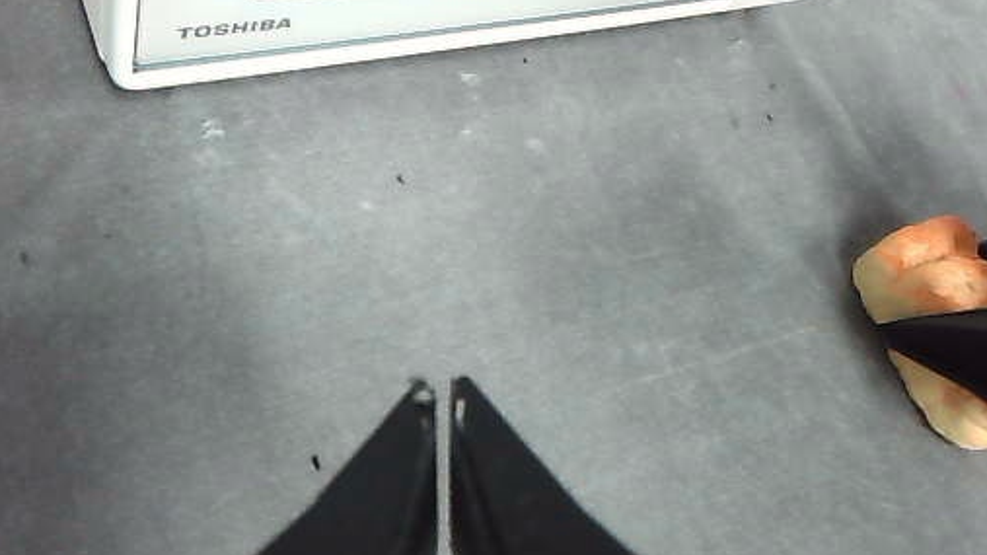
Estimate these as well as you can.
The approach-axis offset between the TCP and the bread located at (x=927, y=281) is 24.6 centimetres.
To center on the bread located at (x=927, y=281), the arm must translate right.
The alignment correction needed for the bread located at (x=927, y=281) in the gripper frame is 21.7 centimetres right and 10.5 centimetres down.
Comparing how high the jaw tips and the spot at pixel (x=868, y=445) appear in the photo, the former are higher.
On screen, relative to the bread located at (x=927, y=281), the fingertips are lower.
